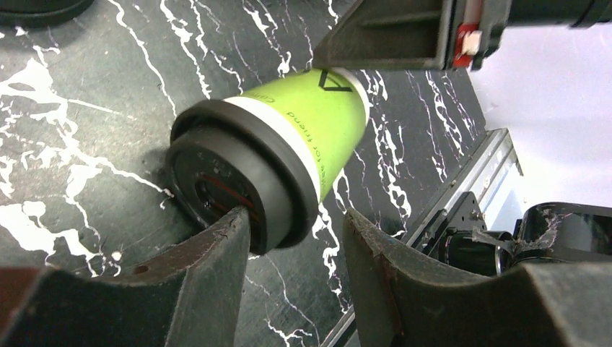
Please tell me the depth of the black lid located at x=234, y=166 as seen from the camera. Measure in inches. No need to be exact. Around 5 in.
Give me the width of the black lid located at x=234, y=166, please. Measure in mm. Around 85 mm.
